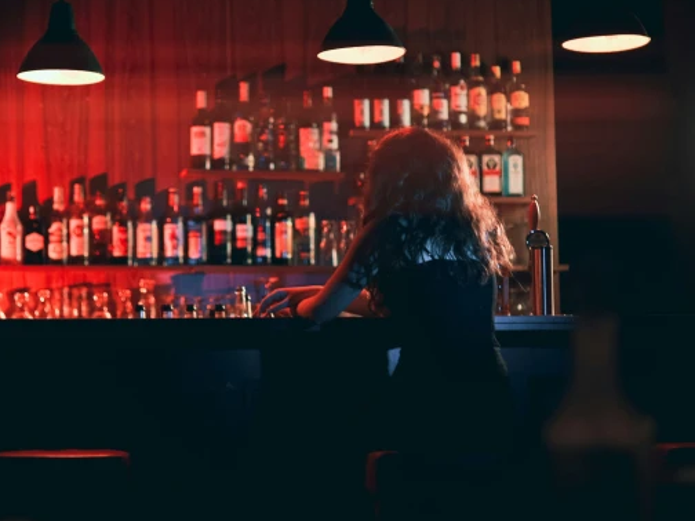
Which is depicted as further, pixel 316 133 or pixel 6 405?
pixel 316 133

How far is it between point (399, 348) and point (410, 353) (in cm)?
44

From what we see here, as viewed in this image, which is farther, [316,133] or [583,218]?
[583,218]

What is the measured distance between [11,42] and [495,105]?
94.2 inches

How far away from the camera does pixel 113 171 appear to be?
5097 millimetres

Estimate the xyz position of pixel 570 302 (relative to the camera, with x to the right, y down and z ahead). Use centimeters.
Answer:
(110, 21, 534)

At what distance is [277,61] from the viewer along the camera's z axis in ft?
17.3

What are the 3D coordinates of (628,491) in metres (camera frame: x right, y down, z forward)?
(0.41, 0.34, 1.58)

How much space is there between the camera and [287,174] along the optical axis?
500 centimetres

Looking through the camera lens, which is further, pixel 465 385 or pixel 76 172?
pixel 76 172

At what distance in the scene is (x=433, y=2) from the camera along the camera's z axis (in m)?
5.44

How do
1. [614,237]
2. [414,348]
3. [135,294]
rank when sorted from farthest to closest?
[614,237]
[135,294]
[414,348]

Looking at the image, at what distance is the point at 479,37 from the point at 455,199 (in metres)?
3.20

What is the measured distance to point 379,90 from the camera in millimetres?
5306

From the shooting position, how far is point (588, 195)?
606 centimetres

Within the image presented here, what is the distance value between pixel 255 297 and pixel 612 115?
231 cm

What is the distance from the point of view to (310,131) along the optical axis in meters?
5.07

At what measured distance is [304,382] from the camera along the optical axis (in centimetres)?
269

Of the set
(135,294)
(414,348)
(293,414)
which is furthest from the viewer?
(135,294)

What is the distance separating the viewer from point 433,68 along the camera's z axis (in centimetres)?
528

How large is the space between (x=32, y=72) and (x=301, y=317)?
2005mm

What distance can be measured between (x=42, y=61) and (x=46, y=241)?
48.1 inches

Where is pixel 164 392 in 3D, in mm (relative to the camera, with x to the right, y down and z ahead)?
(-473, 342, 2735)
